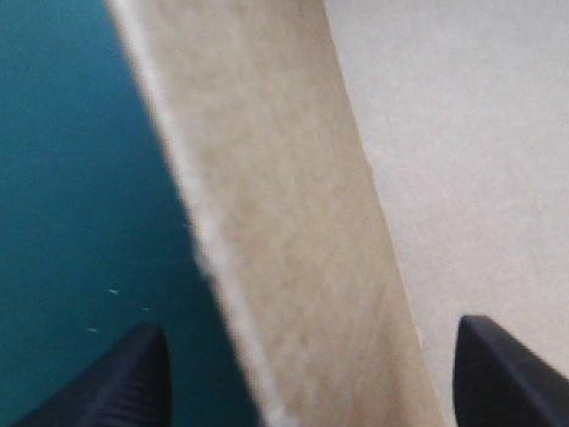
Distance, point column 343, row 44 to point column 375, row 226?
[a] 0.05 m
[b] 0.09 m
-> a
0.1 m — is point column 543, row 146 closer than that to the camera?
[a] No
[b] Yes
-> a
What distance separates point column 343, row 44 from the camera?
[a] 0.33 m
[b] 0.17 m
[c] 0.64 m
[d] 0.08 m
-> b
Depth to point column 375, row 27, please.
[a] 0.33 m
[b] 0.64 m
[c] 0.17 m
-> c
